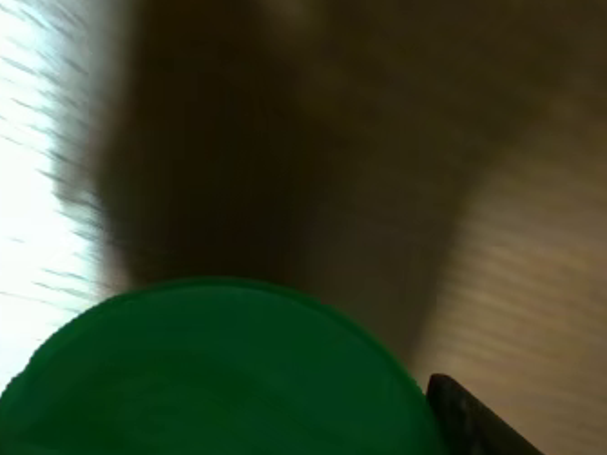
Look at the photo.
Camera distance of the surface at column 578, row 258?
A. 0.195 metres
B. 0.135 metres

B

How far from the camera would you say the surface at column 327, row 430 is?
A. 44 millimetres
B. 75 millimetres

B

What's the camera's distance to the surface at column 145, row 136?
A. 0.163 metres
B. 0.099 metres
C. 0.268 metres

B

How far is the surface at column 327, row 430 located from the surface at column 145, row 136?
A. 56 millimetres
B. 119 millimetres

A

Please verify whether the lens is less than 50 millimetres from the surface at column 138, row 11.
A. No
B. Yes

A

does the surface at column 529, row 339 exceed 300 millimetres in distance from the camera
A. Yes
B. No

B

